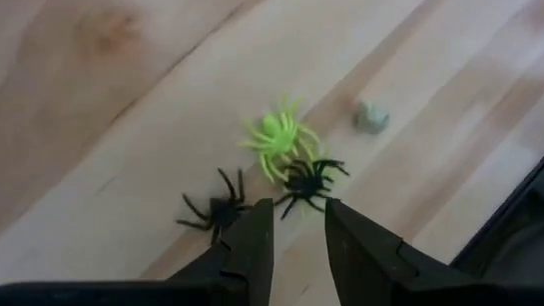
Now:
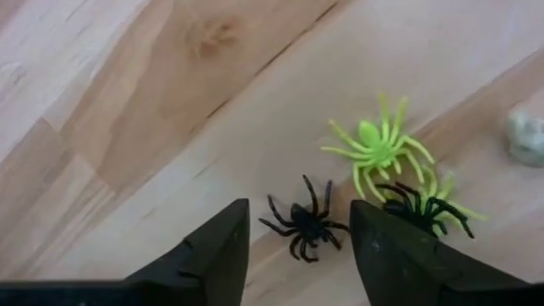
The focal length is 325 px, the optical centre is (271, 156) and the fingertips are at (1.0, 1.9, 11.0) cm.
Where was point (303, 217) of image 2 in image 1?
[220, 207]
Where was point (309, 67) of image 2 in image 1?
[219, 67]
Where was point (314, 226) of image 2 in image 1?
[230, 213]
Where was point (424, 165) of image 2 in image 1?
[309, 143]
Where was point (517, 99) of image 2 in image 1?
[360, 87]
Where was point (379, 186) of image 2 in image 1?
[281, 168]
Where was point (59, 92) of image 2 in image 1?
out of view
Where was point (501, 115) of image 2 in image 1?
[352, 99]
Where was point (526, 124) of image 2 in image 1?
[372, 107]
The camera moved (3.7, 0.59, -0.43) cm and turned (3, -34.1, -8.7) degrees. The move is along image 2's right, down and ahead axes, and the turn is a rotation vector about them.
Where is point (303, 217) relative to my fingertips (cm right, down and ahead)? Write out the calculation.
Same point in image 1: (220, 207)
Lens distortion: small
With the camera's turn undone = (220, 207) rotated by (-3, 34.1, 8.7) degrees = (414, 237)
Disparity in x = 414 - 303 = 111 px
Pixels from centre = 414 - 271 = 143 px
Depth = (focal length * move right - pixels from centre * move ahead) / disparity = (325 * 3.7 - 143 * (-0.43)) / 111 = (1202.5 - (-61.49)) / 111 = 1263.99 / 111 = 11.4 cm
Right of the camera = (x - centre x) * depth / focal length = (303 - 271) * 11.4 / 325 = 1.1 cm
Down from the camera = (y - centre y) * depth / focal length = (217 - 156) * 11.4 / 325 = 2.1 cm
From the fingertips = (right, down, depth) - fingertips = (1.1, 2.1, 11.4) - (1.0, 1.9, 11.0) = (0.1, 0.2, 0.4) cm
Would closing now pinch that exact spot? yes
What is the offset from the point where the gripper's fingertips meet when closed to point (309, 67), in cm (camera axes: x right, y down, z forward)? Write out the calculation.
Same point in image 1: (219, 67)
Lens distortion: small
With the camera's turn undone = (219, 67) rotated by (-3, 34.1, 8.7) degrees = (436, 86)
Disparity in x = 436 - 309 = 127 px
Pixels from centre = 436 - 271 = 165 px
Depth = (focal length * move right - pixels from centre * move ahead) / disparity = (325 * 3.7 - 165 * (-0.43)) / 127 = (1202.5 - (-70.95)) / 127 = 1273.45 / 127 = 10.0 cm
Right of the camera = (x - centre x) * depth / focal length = (309 - 271) * 10.0 / 325 = 1.2 cm
Down from the camera = (y - centre y) * depth / focal length = (67 - 156) * 10.0 / 325 = -2.7 cm
From the fingertips = (right, down, depth) - fingertips = (1.2, -2.7, 10.0) - (1.0, 1.9, 11.0) = (0.2, -4.6, -1.0) cm
Would closing now pinch that exact spot? no
